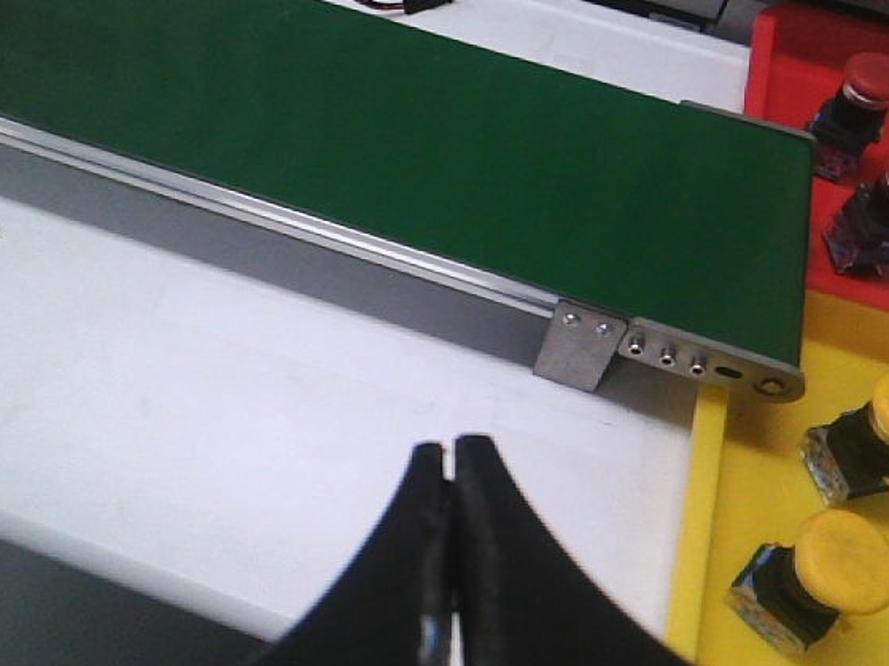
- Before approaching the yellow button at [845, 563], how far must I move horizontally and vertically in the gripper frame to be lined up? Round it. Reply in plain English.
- The in-plane displacement from the gripper axis to the yellow button at [845, 563] amounts to 14 centimeters to the right and 13 centimeters down.
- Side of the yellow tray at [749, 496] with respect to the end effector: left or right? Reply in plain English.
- To reach the yellow tray at [749, 496], the hand has to go right.
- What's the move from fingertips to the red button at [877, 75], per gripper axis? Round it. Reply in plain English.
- For the jaws to reach the red button at [877, 75], they need to travel 24 centimeters to the right, 3 centimeters up and 37 centimeters forward.
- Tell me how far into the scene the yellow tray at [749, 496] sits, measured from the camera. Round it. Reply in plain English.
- From where the picture was taken, the yellow tray at [749, 496] is about 38 centimeters away.
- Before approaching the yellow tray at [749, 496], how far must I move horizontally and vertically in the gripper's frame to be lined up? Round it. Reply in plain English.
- To center the yellow tray at [749, 496] on the tool axis, the gripper moves 14 centimeters to the right and 16 centimeters down.
